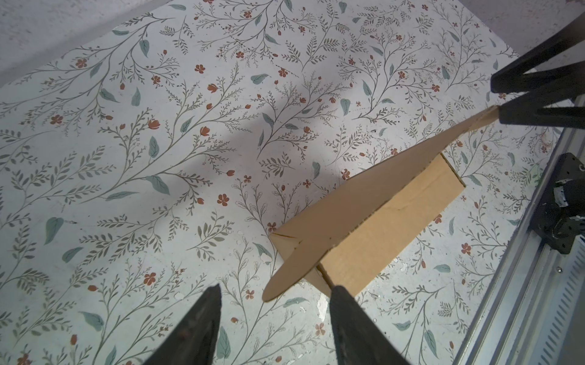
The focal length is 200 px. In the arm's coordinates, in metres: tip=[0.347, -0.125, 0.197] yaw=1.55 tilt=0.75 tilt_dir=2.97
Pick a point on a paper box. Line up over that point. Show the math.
Paper box: at (395, 218)
Going straight down, the gripper lands at: (259, 259)
Offset right in the picture: about 0.099 m
Offset up in the picture: about 0.039 m
Picture right, in the arm's axes = (cos(yaw), sin(yaw)) = (cos(1.55), sin(1.55)) = (0.021, 1.000)
Picture up, in the arm's axes = (-sin(yaw), cos(yaw)) = (-1.000, 0.021)
Move = offset right * picture right + offset up * picture up = 0.099 * (0.021, 1.000) + 0.039 * (-1.000, 0.021) = (-0.037, 0.100) m
New position = tip + move = (0.347, -0.125) + (-0.037, 0.100) = (0.310, -0.025) m
Distance to move = sqrt((-0.037)^2 + 0.100^2) = 0.107 m
Already lined up (within 0.02 m)? 0.107 >= 0.02, so no
